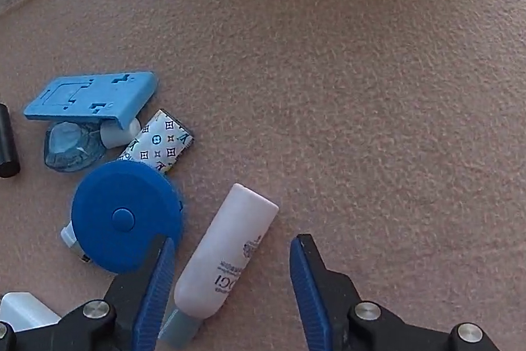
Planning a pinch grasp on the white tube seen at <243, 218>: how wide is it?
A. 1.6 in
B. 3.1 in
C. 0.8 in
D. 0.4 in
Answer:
C.
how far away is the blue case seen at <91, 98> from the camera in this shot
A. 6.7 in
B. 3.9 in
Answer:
A.
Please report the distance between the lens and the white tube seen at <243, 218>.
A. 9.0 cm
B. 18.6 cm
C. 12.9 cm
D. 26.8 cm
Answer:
C.
